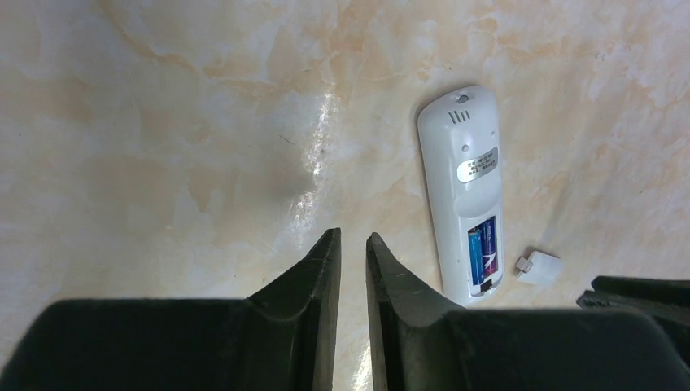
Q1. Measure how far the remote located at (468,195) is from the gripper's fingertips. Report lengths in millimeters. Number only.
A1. 77

